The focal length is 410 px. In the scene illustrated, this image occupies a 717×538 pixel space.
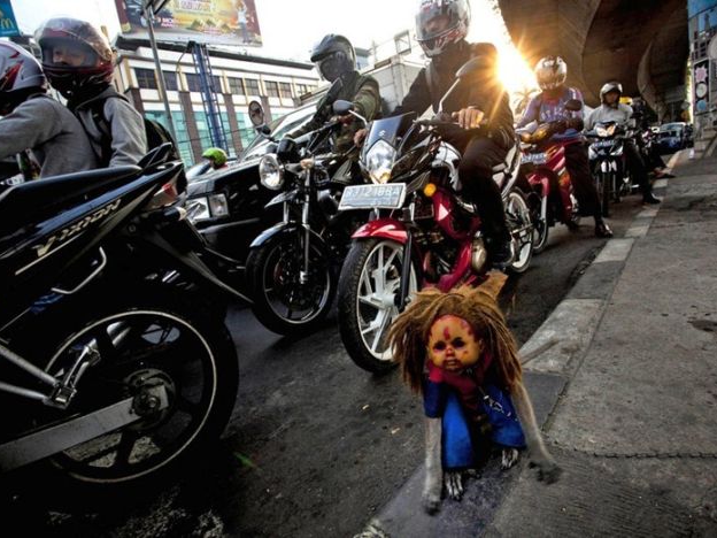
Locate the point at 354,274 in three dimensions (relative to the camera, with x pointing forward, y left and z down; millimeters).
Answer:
(2088, 17, 25)

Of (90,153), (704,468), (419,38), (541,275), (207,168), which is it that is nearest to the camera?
(704,468)

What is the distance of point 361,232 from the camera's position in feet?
7.20

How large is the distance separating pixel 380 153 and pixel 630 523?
6.27ft

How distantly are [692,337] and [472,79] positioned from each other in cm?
183

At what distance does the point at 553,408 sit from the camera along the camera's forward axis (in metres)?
1.51

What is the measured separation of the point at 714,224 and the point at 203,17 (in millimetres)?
40925

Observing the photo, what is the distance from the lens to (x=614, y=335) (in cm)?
202

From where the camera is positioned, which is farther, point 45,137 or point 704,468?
point 45,137

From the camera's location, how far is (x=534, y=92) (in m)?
5.40

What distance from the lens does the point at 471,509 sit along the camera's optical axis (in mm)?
1189

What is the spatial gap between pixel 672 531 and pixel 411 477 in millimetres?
707

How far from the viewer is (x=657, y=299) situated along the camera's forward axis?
7.74ft

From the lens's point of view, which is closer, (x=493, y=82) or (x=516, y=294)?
(x=493, y=82)

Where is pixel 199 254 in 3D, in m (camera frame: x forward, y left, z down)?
(2.49, 0.94, -0.09)

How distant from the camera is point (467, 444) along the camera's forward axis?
1.23m

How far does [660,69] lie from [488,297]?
3921cm

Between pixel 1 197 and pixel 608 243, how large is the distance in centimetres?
437

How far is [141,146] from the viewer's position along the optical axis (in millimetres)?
2334

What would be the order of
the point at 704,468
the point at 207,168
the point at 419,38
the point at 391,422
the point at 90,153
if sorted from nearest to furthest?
the point at 704,468 → the point at 391,422 → the point at 90,153 → the point at 419,38 → the point at 207,168

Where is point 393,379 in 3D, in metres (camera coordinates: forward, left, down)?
(2.16, -0.19, 0.58)

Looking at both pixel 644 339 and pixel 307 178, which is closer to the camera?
pixel 644 339

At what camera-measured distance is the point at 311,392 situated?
2.22 metres
